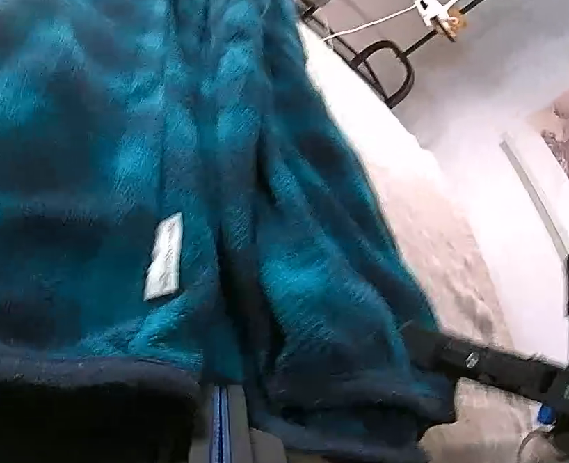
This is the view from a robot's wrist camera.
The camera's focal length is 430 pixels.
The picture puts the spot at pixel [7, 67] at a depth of 122 mm.
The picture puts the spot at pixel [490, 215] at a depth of 1246 mm.
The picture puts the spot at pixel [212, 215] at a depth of 145 mm.
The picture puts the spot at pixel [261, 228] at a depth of 156 mm.
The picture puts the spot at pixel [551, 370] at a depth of 156 mm.
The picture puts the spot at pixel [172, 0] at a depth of 251 mm.
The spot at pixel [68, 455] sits 88 mm from the camera.
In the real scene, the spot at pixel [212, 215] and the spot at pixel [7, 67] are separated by 93 mm, point to point.
